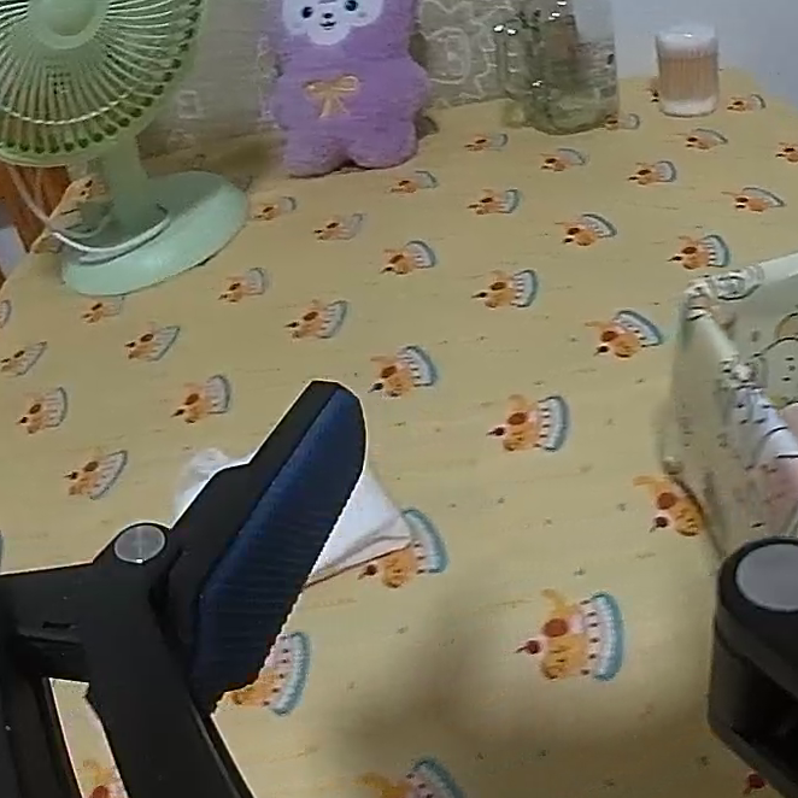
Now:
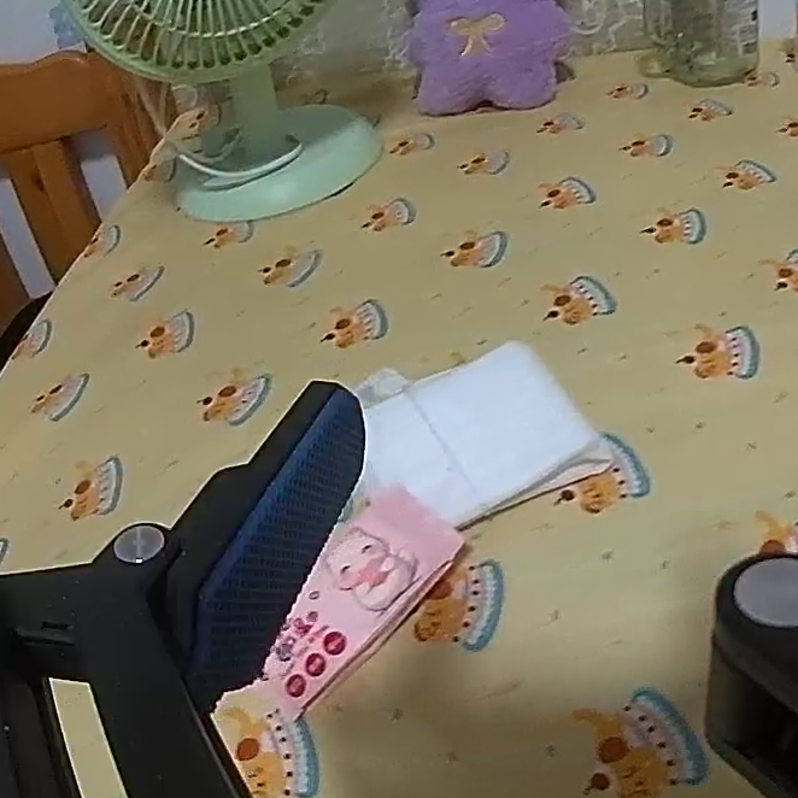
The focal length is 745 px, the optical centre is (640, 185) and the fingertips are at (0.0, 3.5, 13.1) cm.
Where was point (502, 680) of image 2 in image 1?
[302, 743]
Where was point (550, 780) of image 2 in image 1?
out of view
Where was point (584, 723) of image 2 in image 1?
[371, 787]
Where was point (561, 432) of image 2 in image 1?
[367, 508]
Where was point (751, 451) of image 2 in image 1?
[547, 526]
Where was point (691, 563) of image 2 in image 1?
[478, 639]
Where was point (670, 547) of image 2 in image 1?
[461, 623]
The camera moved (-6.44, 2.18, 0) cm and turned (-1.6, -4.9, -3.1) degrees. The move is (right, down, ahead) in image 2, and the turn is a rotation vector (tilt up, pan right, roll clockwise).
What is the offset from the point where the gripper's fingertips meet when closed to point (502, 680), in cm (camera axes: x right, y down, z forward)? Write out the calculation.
In image 1: (302, 743)
Lens distortion: too large to triangulate
Depth ~ 19.4 cm
Right of the camera ~ -4.4 cm
Down from the camera ~ 15.6 cm
From the fingertips = (right, down, depth) - fingertips = (-4.4, 15.6, 19.4) - (0.0, 3.5, 13.1) = (-4.4, 12.1, 6.3) cm
Is that point where the fingertips would close? no
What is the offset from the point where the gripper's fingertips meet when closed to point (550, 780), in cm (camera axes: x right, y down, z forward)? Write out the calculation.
In image 1: out of view, so can't triangulate
Depth ~ 16.2 cm
Right of the camera ~ -2.6 cm
Down from the camera ~ 17.1 cm
From the fingertips = (right, down, depth) - fingertips = (-2.6, 17.1, 16.2) - (0.0, 3.5, 13.1) = (-2.6, 13.6, 3.1) cm
Is that point where the fingertips would close? no
